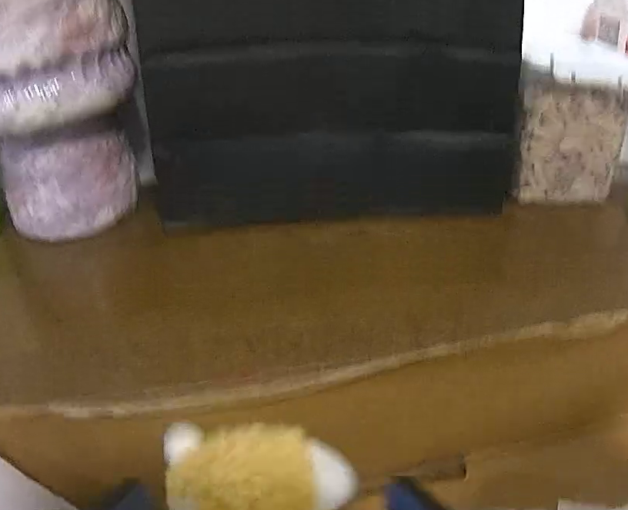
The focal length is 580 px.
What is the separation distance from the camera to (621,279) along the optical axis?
357 mm

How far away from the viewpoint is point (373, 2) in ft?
1.134

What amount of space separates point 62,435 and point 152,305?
168 mm

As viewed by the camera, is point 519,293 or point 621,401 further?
point 519,293

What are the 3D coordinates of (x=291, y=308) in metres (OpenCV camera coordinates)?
(-0.013, 0.031, 0.336)

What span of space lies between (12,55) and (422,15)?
263 mm

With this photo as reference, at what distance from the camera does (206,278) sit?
0.362 meters

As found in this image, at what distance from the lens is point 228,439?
17.9 centimetres

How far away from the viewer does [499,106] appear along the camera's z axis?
383 millimetres

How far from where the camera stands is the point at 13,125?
0.342 meters

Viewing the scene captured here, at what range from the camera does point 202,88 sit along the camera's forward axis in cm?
36.6

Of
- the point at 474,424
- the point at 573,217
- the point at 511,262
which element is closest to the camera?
the point at 474,424

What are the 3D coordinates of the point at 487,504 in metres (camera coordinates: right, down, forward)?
(0.074, 0.100, 0.214)

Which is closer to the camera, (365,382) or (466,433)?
(365,382)

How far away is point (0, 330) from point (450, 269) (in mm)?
292

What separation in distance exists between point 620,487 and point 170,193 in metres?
0.334

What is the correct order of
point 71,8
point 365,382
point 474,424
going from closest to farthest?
1. point 365,382
2. point 474,424
3. point 71,8

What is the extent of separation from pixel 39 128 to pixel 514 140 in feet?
1.098

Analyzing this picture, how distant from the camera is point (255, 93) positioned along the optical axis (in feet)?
1.219

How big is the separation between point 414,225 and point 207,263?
15.0 centimetres

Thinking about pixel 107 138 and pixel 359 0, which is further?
pixel 107 138

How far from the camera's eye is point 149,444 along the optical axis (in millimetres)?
187

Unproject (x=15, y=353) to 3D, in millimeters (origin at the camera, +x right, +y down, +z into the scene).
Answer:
(-177, 54, 305)
